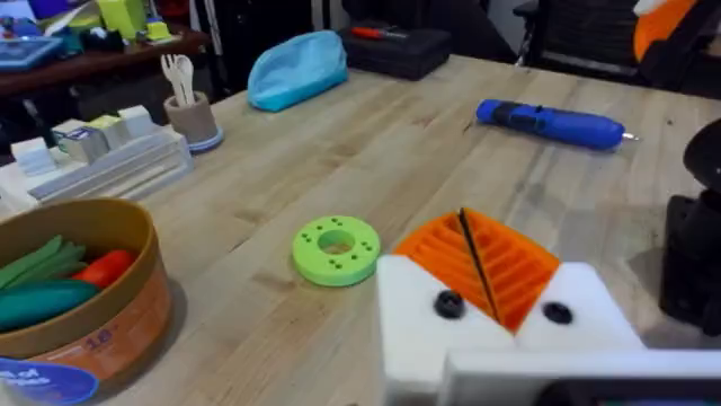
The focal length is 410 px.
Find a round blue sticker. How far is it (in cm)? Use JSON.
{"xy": [53, 384], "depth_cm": 27.0}
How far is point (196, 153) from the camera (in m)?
0.593
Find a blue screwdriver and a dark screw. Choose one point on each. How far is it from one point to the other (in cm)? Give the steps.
Blue screwdriver: pixel (592, 131), depth ≈ 57.3 cm
Dark screw: pixel (448, 306), depth ≈ 11.2 cm
Offset in the image plane ≈ 33.0 cm
Depth offset = 57.3 - 11.2 = 46.1 cm
Distance = √(offset in the image plane² + depth offset²) = √(33.0² + 46.1²) = 56.7 cm
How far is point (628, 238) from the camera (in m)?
0.440
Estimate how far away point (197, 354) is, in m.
0.333
